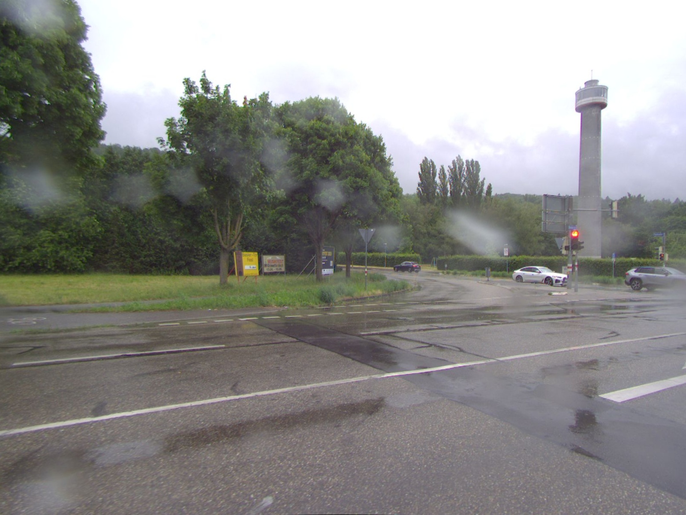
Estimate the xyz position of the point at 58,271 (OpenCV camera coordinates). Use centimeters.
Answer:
(-2300, 108, 3421)

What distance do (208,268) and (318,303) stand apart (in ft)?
98.3

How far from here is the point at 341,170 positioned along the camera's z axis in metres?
24.6

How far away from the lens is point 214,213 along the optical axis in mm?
18802

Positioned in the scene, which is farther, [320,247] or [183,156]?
[320,247]

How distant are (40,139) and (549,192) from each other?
2796 centimetres

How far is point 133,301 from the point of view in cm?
1263

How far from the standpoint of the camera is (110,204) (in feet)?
135

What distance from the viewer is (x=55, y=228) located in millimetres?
36563

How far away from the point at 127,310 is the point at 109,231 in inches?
1237

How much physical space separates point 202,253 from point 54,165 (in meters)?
28.5

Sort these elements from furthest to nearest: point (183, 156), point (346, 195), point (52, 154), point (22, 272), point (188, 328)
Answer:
point (22, 272), point (346, 195), point (183, 156), point (52, 154), point (188, 328)

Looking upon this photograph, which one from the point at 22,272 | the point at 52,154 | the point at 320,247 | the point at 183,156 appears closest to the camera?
the point at 52,154

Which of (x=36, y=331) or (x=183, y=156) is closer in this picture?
(x=36, y=331)

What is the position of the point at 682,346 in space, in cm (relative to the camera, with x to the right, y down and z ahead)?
(611, 153, 757)

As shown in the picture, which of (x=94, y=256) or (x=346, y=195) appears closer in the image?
(x=346, y=195)

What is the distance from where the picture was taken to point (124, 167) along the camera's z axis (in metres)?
42.5

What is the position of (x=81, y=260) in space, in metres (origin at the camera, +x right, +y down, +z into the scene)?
(-22.88, 0.27, 36.98)

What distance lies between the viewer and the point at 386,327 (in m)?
9.84

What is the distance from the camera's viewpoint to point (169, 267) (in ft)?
136

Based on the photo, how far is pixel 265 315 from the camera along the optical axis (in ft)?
48.3

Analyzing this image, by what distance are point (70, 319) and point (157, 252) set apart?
3225cm

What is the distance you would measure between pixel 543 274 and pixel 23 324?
32.5 meters
